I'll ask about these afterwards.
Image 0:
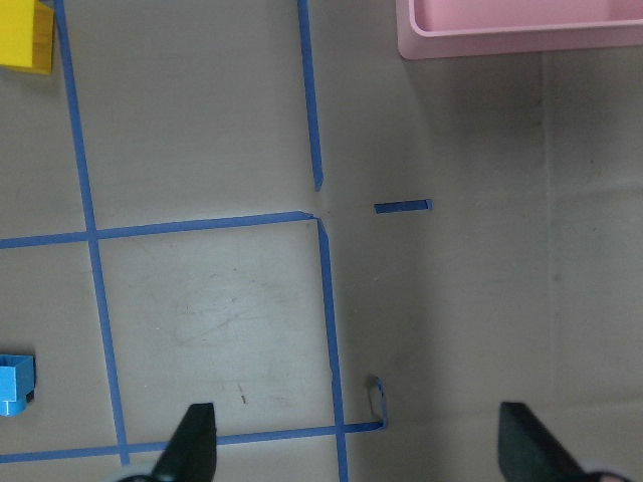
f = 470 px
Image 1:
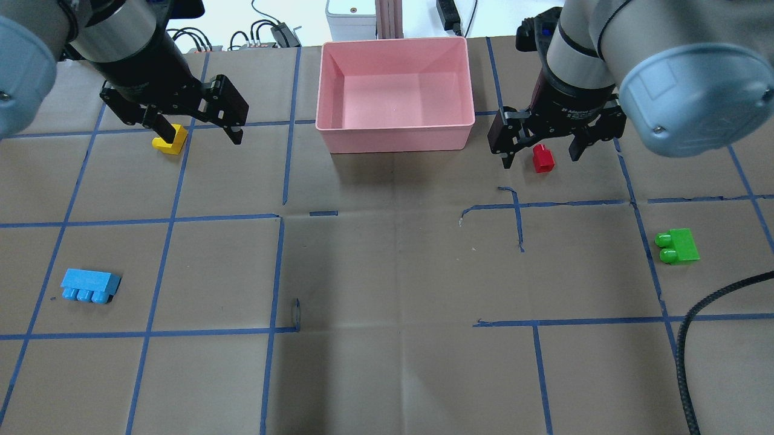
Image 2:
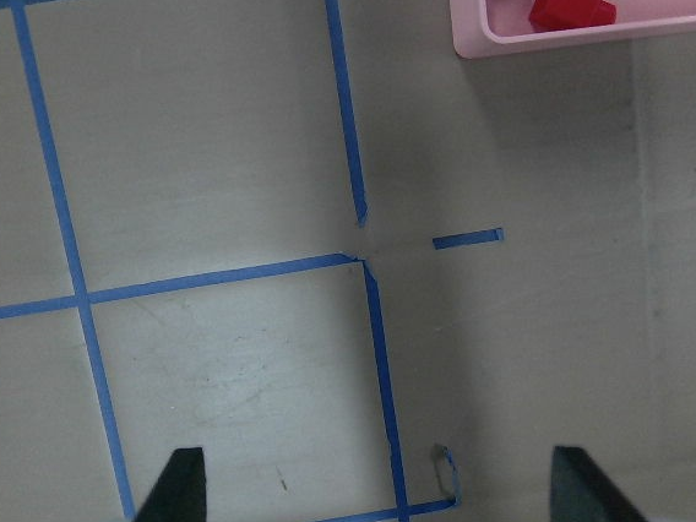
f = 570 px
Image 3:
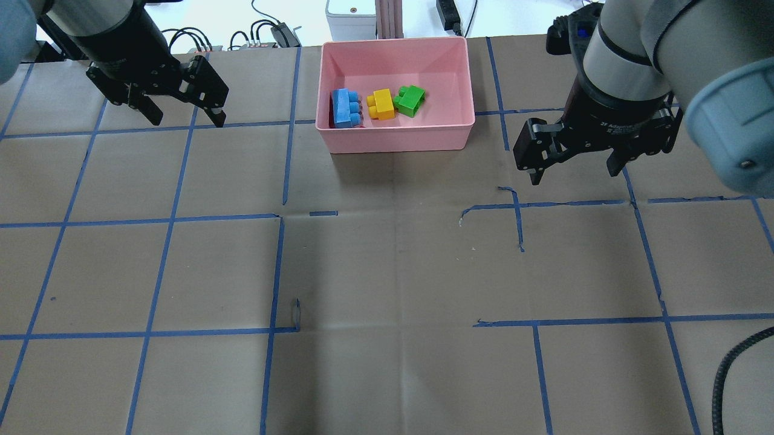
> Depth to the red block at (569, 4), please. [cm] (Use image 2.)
42.5 centimetres
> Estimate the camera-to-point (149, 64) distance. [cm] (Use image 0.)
47.1 centimetres
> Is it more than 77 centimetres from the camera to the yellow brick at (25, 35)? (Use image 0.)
No
